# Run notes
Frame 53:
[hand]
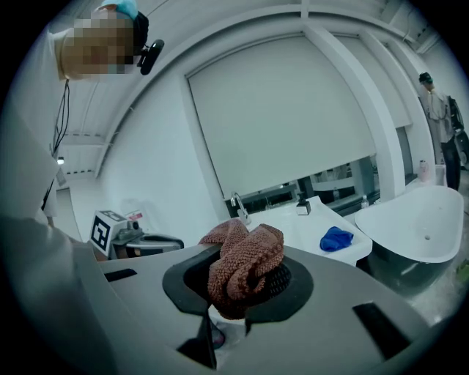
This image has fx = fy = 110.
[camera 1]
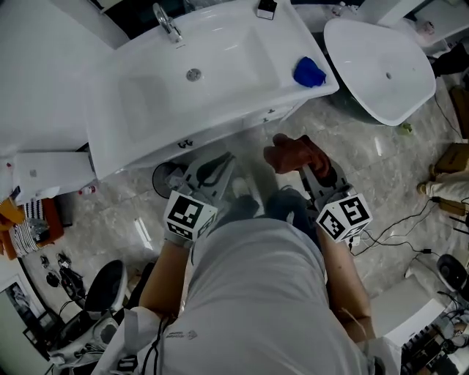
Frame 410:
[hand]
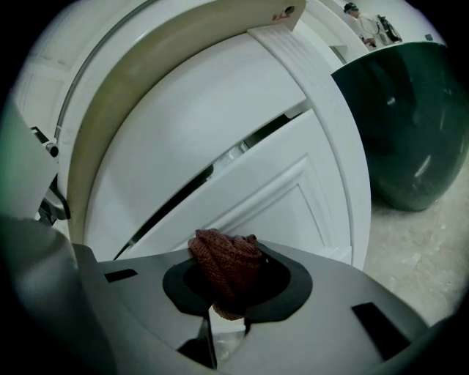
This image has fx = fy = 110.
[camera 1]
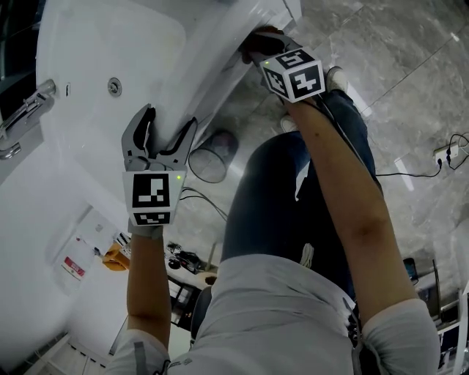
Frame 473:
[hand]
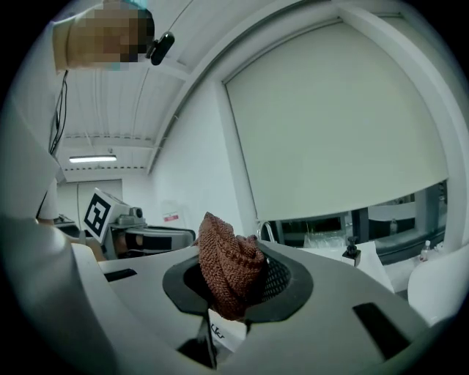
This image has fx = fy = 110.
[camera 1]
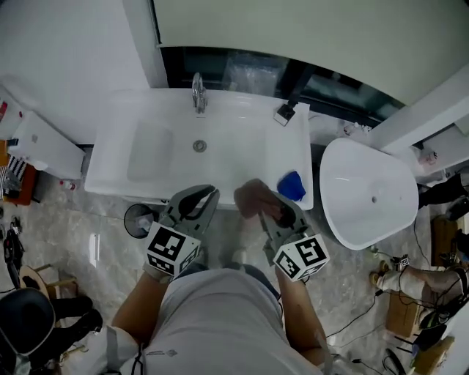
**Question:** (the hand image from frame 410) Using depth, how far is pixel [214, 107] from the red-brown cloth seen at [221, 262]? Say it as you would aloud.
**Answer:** One hundred twenty-six millimetres

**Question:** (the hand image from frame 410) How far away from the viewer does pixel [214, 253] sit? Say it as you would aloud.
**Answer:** Seventy-six millimetres

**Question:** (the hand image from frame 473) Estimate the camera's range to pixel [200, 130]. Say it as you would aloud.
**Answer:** One thousand seventy-three millimetres

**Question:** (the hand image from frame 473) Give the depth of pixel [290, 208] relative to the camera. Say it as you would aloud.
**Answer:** Seven hundred thirteen millimetres

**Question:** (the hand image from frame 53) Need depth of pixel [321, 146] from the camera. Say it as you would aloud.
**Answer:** Seven hundred forty-two millimetres

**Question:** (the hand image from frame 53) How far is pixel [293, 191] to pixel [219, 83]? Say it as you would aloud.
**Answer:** One thousand five hundred thirty-five millimetres

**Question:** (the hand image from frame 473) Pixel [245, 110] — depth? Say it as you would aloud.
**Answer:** Nine hundred five millimetres

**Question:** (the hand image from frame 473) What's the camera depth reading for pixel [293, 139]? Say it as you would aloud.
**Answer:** Six hundred seventy-four millimetres

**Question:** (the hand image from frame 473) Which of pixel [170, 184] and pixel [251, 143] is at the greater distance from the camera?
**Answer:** Pixel [170, 184]

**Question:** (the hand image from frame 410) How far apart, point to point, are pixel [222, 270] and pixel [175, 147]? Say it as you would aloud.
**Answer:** One hundred ten millimetres

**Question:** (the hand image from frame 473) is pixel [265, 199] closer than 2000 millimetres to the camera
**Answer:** Yep

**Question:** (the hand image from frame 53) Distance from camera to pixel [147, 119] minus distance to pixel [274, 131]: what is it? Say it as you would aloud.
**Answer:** One hundred sixty-seven millimetres

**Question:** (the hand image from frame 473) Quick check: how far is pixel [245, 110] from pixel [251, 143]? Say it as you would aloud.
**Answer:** Three hundred forty-eight millimetres

